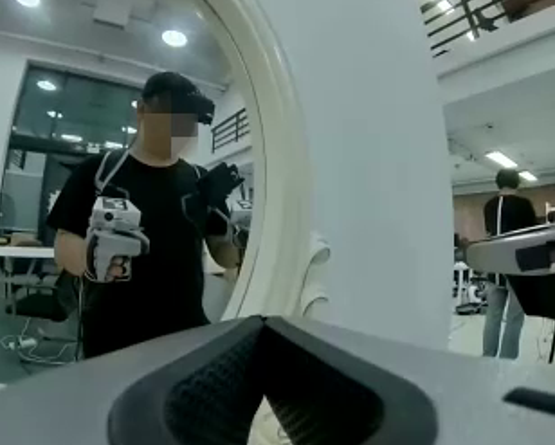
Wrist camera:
closer one (the spot at [415, 63], the spot at [444, 99]) ... the spot at [415, 63]
farther from camera (the spot at [440, 15] vs the spot at [328, 42]) ... the spot at [440, 15]
measured depth of the spot at [388, 163] ... 0.50 m
real distance the spot at [388, 163] to the spot at [328, 42] ... 0.25 m
the spot at [332, 118] ↔ the spot at [444, 99] distance ... 2.78 m
the spot at [402, 128] vs the spot at [332, 118] farther ... the spot at [402, 128]
true distance the spot at [440, 15] to the spot at [415, 63] ... 2.90 m
